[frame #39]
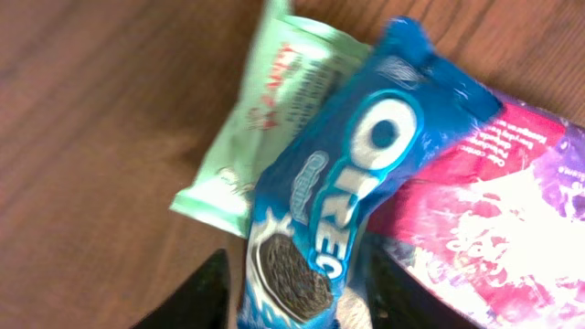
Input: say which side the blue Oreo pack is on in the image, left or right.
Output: Right
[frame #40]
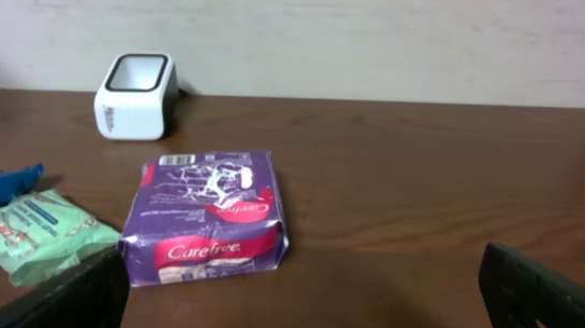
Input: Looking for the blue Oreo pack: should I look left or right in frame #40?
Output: Left
